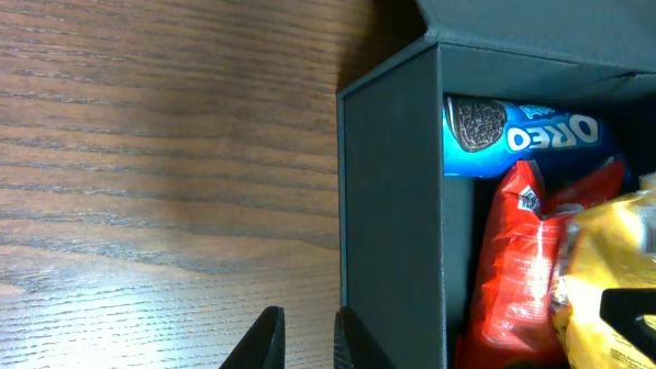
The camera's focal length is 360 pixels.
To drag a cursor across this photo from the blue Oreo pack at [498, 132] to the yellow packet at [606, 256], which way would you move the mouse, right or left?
right
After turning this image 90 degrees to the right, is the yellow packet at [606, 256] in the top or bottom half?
bottom
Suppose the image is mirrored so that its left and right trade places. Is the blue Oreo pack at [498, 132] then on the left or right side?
left
